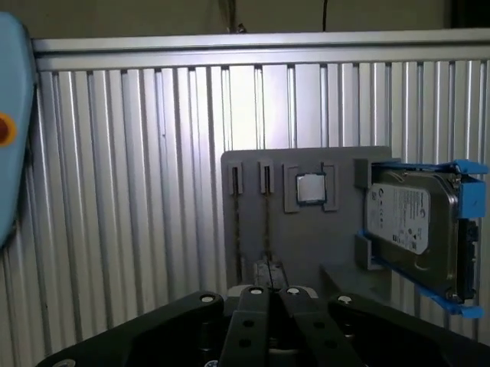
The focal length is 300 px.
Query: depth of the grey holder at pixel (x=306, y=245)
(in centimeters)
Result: Roughly 36.9 centimeters from the viewpoint.
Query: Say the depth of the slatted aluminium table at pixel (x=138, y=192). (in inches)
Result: Maybe 14.4 inches.
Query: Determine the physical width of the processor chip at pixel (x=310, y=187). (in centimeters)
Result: Close to 3.4 centimeters.
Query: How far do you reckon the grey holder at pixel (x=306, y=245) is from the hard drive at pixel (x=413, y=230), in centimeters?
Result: Estimated: 13.0 centimeters.
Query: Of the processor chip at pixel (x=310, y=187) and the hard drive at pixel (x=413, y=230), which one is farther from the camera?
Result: The more distant is the processor chip.
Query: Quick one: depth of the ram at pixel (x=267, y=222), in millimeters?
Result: Roughly 362 millimeters from the viewpoint.
